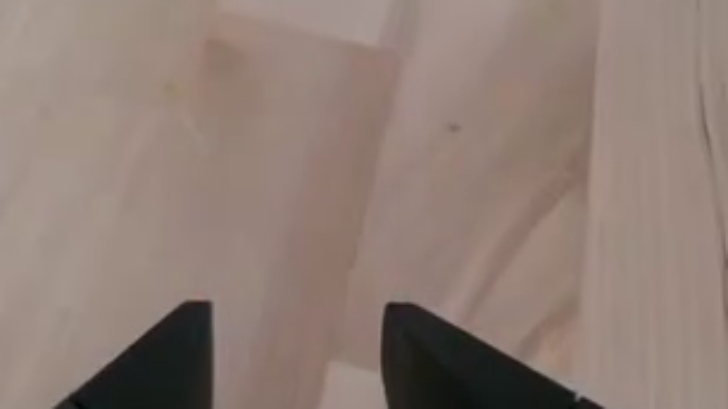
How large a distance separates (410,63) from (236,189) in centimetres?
5.5

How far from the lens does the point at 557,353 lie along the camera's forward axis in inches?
6.24

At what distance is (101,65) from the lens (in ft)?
0.567

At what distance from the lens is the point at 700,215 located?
0.181 m

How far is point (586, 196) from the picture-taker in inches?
7.02

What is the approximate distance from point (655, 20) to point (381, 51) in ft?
0.237

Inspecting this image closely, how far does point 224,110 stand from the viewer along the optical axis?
172mm

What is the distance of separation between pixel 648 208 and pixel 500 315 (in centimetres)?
4.5

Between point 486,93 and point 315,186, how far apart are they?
0.049 metres

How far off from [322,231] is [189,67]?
0.052m

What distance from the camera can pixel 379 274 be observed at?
0.524ft

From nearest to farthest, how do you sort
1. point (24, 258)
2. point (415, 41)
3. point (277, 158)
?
point (24, 258)
point (277, 158)
point (415, 41)

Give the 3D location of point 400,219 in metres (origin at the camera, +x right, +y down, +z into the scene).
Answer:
(0.007, 0.003, 0.167)

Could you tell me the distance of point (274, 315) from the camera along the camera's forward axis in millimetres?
151

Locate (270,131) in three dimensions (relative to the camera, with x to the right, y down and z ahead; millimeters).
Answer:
(-22, -16, 172)

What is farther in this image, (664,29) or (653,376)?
(664,29)

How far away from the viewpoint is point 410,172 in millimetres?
173

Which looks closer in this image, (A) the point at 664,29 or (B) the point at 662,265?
(B) the point at 662,265

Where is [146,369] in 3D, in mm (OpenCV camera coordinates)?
(-23, 18, 80)

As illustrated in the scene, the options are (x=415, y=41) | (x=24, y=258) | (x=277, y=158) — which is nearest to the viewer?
(x=24, y=258)

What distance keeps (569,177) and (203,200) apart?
81mm

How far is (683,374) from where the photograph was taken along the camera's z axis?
0.530ft
